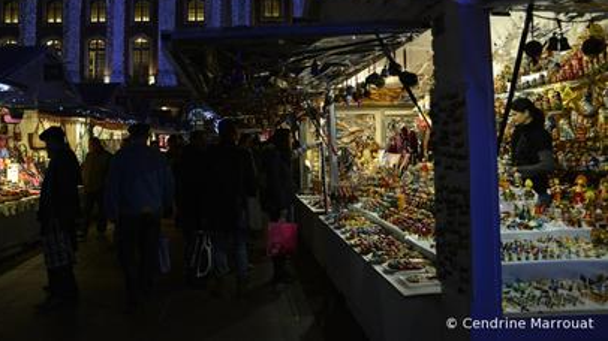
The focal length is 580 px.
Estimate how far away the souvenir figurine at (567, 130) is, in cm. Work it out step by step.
Edge pixels: (561, 119), (569, 140)
Physical size ≈ 24.3 cm
Size in pixels = sqrt((569 - 561)^2 + (140 - 119)^2) = 22 px
Distance = focal length * physical size / size in pixels = 580 * 24.3 / 22 = 640.6 cm
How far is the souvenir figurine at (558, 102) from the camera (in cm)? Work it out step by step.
Edge pixels: (557, 91), (558, 110)
Physical size ≈ 21.3 cm
Size in pixels = sqrt((558 - 557)^2 + (110 - 91)^2) = 19 px
Distance = focal length * physical size / size in pixels = 580 * 21.3 / 19 = 650.2 cm
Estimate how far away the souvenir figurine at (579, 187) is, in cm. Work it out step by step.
Edge pixels: (579, 174), (579, 204)
Physical size ≈ 27.6 cm
Size in pixels = 204 - 174 = 30 px
Distance = focal length * physical size / size in pixels = 580 * 27.6 / 30 = 533.6 cm
